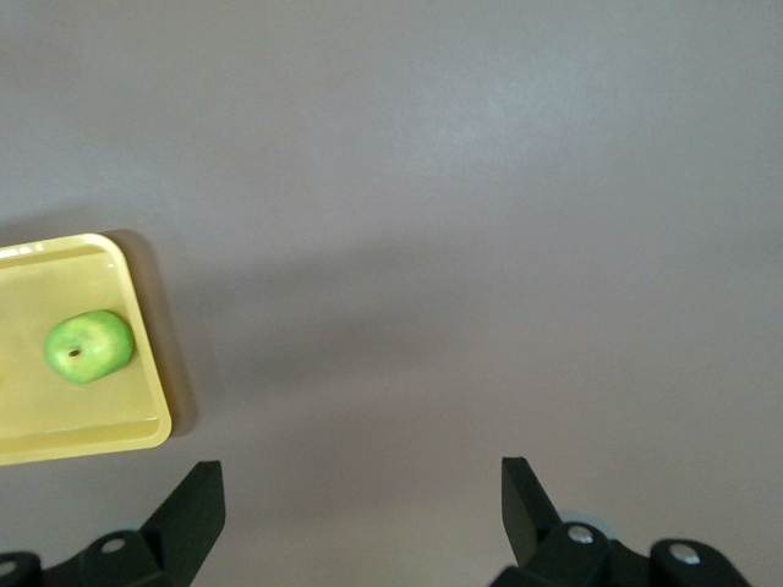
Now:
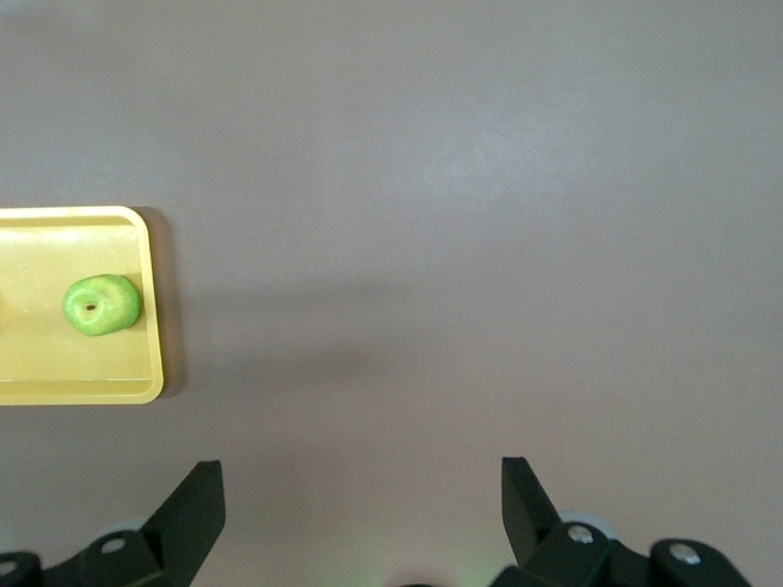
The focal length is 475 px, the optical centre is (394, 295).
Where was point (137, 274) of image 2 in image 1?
[122, 306]
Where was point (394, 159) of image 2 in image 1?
[392, 130]
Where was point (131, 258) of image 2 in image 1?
[113, 289]
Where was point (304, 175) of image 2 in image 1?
[289, 165]
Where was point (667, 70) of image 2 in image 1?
out of view
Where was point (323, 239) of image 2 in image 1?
[323, 237]
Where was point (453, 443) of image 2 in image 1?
[505, 449]
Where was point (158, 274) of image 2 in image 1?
[146, 302]
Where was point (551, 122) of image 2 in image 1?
[579, 54]
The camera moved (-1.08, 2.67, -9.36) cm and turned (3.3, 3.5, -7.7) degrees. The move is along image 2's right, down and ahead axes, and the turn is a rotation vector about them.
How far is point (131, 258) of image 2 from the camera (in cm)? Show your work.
Same point in image 1: (113, 289)
Lens distortion: small
With the camera's turn undone = (113, 289) rotated by (-3.3, -3.5, 7.7) degrees = (74, 276)
Parallax in x = 74 − 131 = -57 px
Pixels from centre = 74 − 394 = -320 px
Depth = (focal length × move right − pixels from centre × move ahead) / parallax = (475 × (-1.08) − (-320) × (-9.36)) / (-57) = (-513 − 2995.2) / (-57) = -3508.2 / (-57) = 61.5 cm
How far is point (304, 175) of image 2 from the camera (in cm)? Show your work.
Same point in image 1: (289, 165)
Lens distortion: small
With the camera's turn undone = (289, 165) rotated by (-3.3, -3.5, 7.7) degrees = (277, 178)
Parallax in x = 277 − 304 = -27 px
Pixels from centre = 277 − 394 = -117 px
Depth = (focal length × move right − pixels from centre × move ahead) / parallax = (475 × (-1.08) − (-117) × (-9.36)) / (-27) = (-513 − 1095.12) / (-27) = -1608.12 / (-27) = 59.6 cm
